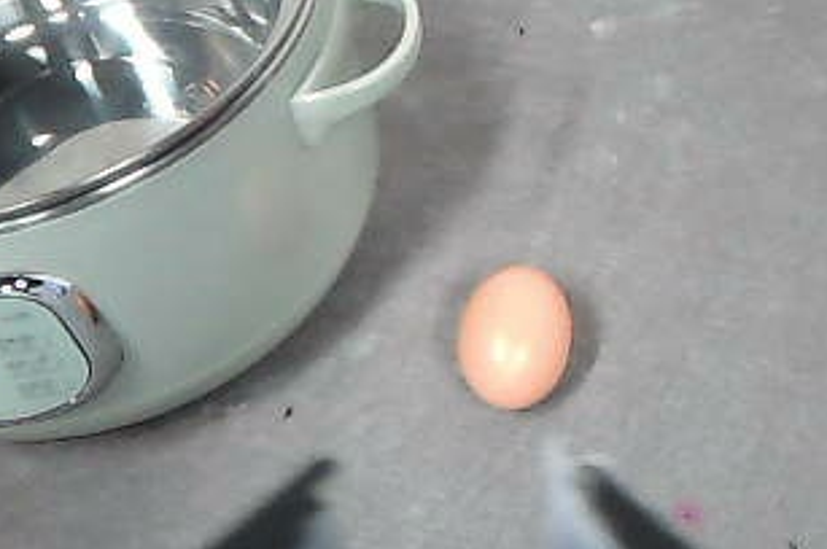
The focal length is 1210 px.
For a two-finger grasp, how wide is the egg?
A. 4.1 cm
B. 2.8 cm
A
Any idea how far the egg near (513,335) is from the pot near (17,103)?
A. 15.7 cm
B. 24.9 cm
B
